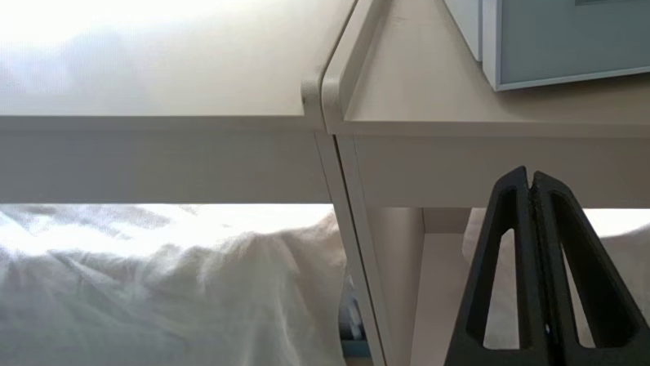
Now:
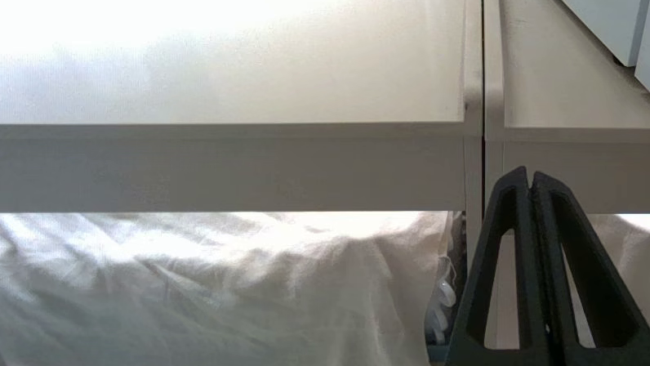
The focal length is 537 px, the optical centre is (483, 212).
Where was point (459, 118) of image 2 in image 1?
[300, 111]
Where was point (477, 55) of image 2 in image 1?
[328, 51]
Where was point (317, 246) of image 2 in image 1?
[225, 241]
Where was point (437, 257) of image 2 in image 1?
[343, 253]
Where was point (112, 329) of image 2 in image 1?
[28, 322]
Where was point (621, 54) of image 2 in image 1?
[474, 49]
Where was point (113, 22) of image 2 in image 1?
[0, 17]
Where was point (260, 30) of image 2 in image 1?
[142, 27]
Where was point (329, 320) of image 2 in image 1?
[239, 314]
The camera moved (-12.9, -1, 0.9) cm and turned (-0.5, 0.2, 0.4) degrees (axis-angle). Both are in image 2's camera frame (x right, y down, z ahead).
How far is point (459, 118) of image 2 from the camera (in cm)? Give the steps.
In image 1: (300, 111)
Lens distortion: small
With the camera's turn undone = (300, 111) rotated by (0.5, -0.2, -0.4) degrees = (297, 107)
Shift in x = 297 - 459 = -162 px
Pixels from centre = 297 - 483 = -186 px
Depth = (focal length * move right - pixels from centre * move ahead) / shift = (537 * (-12.9) - (-186) * 0.9) / (-162) = (-6927.3 - (-167.4)) / (-162) = -6759.9 / (-162) = 41.7 cm
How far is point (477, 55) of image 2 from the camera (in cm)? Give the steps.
In image 1: (328, 51)
Lens distortion: small
With the camera's turn undone = (328, 51) rotated by (0.5, -0.2, -0.4) degrees = (324, 47)
Shift in x = 324 - 477 = -153 px
Pixels from centre = 324 - 483 = -159 px
Depth = (focal length * move right - pixels from centre * move ahead) / shift = (537 * (-12.9) - (-159) * 0.9) / (-153) = (-6927.3 - (-143.1)) / (-153) = -6784.2 / (-153) = 44.3 cm
